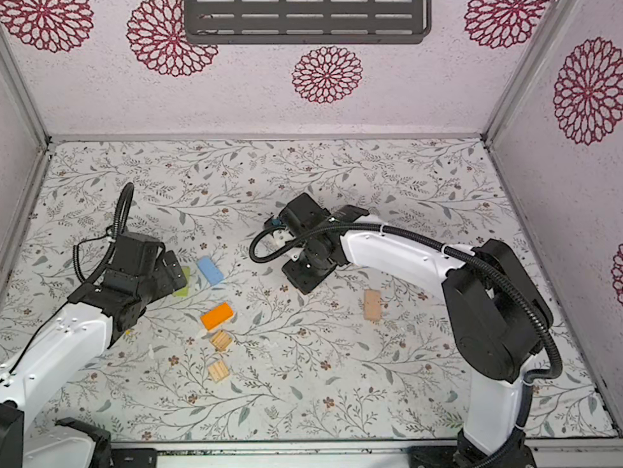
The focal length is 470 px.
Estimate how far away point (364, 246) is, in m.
0.641
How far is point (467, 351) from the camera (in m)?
0.535
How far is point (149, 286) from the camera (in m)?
0.758
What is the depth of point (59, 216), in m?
1.086
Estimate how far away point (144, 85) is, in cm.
115.8
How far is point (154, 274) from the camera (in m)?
0.804
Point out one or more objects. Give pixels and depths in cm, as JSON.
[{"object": "natural wood block", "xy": [221, 340], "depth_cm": 88.4}, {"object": "orange wood block", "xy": [211, 319], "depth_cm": 92.6}, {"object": "long natural wood block", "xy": [372, 297], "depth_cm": 94.8}, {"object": "grooved natural block", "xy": [218, 370], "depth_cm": 85.1}, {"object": "blue wood block", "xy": [212, 272], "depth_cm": 98.3}]
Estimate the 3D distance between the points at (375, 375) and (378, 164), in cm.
52.5
